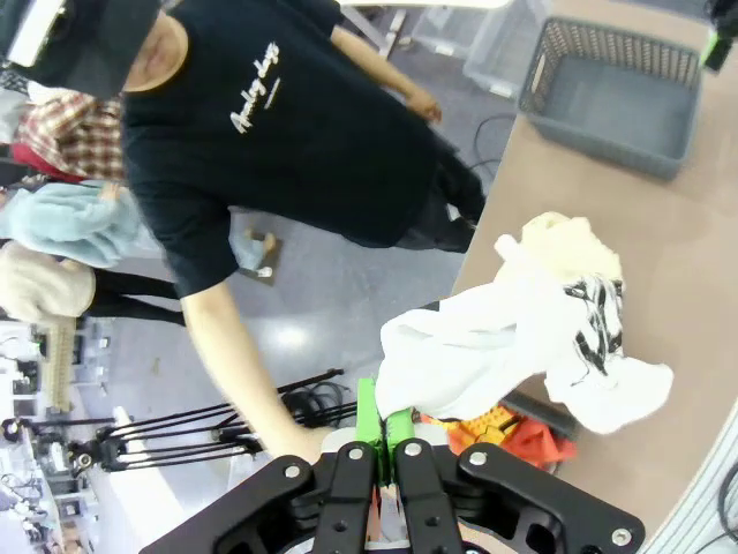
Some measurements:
Looking through the camera, point (310, 302) is about 2.2 m away.
As the crow flies, point (586, 465) to point (310, 302) is 1.7 m.
Comparing point (586, 465) with point (168, 392), the nearer to the camera is point (586, 465).
